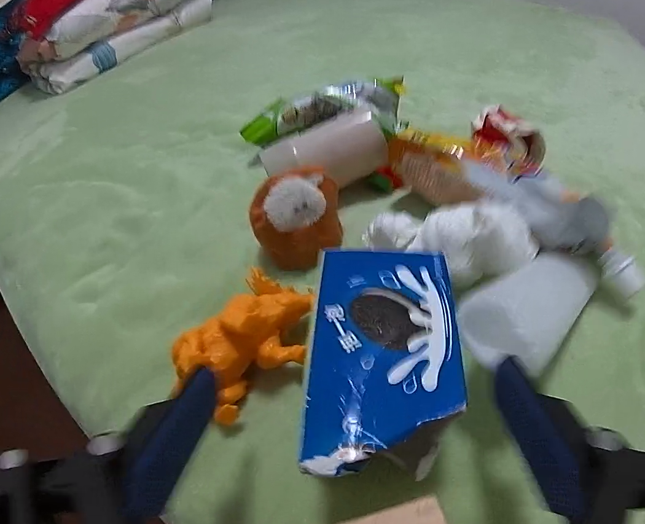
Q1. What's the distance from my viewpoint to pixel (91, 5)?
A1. 77.6 cm

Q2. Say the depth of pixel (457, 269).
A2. 16.5 cm

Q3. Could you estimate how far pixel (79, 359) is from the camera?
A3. 19.8 cm

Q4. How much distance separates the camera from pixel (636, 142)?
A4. 27.6 cm

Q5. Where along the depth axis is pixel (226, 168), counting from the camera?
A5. 30.5 cm

